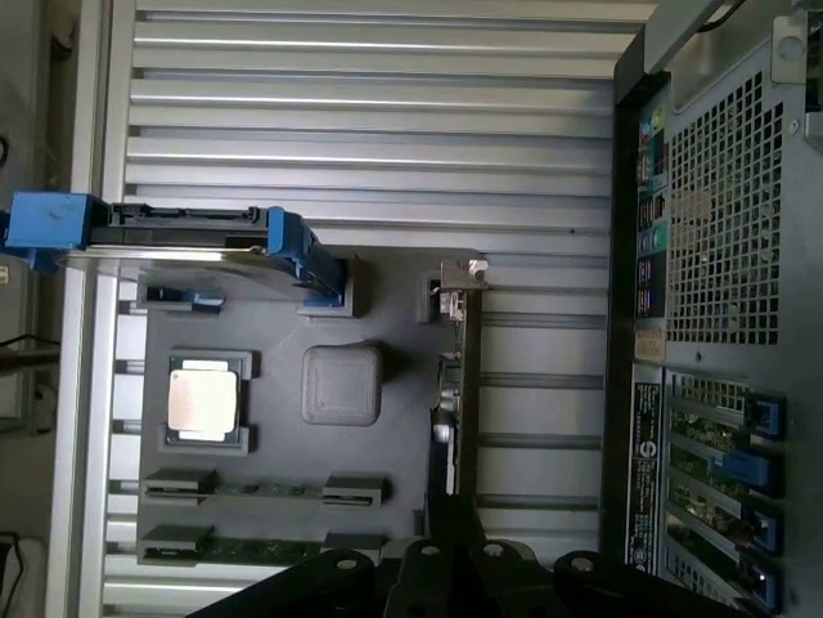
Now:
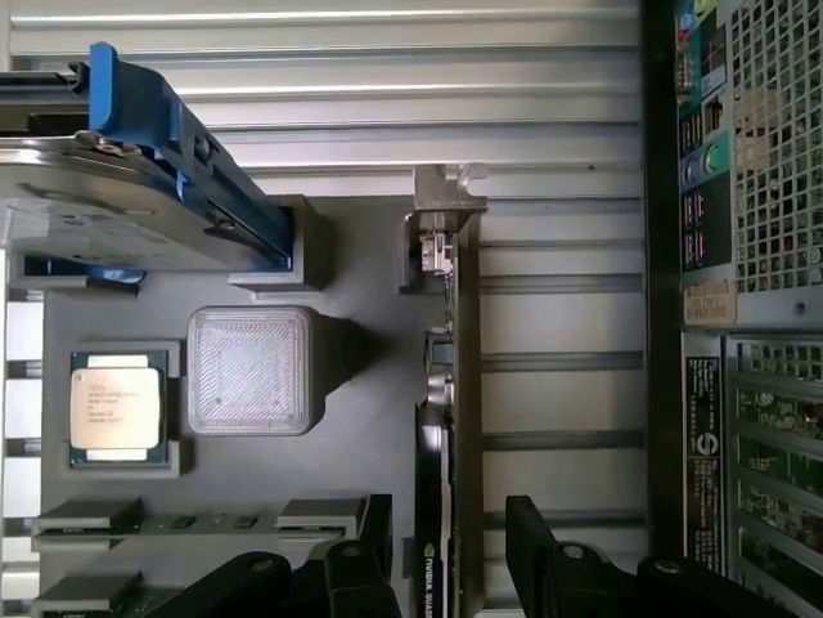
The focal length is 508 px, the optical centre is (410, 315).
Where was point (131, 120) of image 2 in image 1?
[289, 248]
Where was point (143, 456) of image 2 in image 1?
[221, 438]
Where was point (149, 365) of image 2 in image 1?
[229, 369]
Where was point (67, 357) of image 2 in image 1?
[165, 360]
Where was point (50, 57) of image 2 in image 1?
[157, 125]
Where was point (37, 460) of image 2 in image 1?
[137, 437]
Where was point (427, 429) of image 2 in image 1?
[439, 427]
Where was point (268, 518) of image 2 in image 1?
[312, 488]
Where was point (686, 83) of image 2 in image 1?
[643, 177]
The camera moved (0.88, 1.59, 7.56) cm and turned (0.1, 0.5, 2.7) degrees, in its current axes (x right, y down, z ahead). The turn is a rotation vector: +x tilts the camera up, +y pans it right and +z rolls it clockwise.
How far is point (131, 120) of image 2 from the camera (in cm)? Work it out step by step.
Same point in image 1: (289, 248)
Lens distortion: small
Without the rotation = (289, 248) rotated by (-0.1, -0.5, -2.7) degrees = (281, 255)
Shift in x = 281 - 131 = 150 px
Pixels from centre = 281 - 410 = -129 px
Depth = (focal length * move right - pixels from centre * move ahead) / shift = (508 * 0.88 - (-129) * 7.56) / 150 = (447.04 - (-975.24)) / 150 = 1422.28 / 150 = 9.5 cm
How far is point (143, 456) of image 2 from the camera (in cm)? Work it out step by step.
Same point in image 1: (221, 438)
Lens distortion: small
Without the rotation = (221, 438) rotated by (-0.1, -0.5, -2.7) degrees = (222, 448)
Shift in x = 222 - 143 = 79 px
Pixels from centre = 222 - 410 = -188 px
Depth = (focal length * move right - pixels from centre * move ahead) / shift = (508 * 0.88 - (-188) * 7.56) / 79 = (447.04 - (-1421.28)) / 79 = 1868.32 / 79 = 23.6 cm
